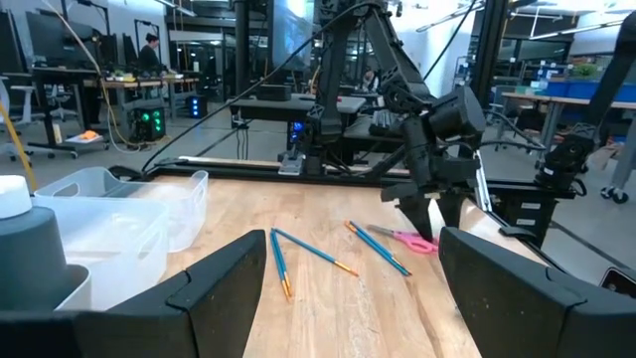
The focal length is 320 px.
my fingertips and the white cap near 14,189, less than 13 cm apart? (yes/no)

No.

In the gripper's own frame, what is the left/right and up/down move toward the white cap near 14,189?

21.4 cm to the left and 2.2 cm down.

